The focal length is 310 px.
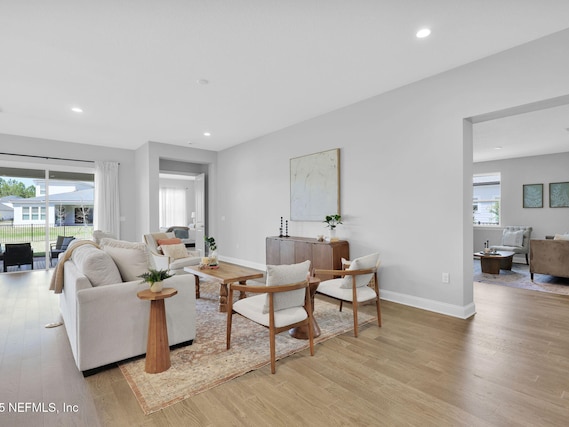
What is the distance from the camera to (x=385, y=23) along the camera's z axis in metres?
2.67

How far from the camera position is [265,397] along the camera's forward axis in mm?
2045

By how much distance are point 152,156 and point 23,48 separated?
12.8 ft

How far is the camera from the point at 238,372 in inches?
92.1

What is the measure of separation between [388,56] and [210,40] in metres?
1.85

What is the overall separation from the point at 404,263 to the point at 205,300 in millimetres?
2760

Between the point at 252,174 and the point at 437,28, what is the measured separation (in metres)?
4.66

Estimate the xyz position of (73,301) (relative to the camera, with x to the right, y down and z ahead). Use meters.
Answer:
(-1.70, 0.71, 2.47)

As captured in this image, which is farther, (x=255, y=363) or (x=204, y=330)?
(x=204, y=330)

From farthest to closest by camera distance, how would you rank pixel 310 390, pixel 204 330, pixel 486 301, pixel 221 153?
pixel 221 153, pixel 486 301, pixel 204 330, pixel 310 390

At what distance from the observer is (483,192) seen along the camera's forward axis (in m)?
8.74

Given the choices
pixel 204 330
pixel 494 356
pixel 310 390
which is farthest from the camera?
pixel 204 330

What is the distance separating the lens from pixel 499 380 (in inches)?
86.7

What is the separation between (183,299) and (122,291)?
0.51 metres

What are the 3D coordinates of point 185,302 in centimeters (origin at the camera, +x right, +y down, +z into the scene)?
(-89, 80, 276)

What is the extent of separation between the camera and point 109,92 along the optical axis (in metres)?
4.18

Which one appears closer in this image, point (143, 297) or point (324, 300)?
point (143, 297)

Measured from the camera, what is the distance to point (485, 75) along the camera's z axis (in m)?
3.29

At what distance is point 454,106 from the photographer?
3531 mm

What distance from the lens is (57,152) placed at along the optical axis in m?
6.75

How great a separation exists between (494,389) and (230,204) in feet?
20.6

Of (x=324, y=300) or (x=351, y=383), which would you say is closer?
(x=351, y=383)

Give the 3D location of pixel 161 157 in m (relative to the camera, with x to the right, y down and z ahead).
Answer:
(-2.84, -1.30, 7.09)
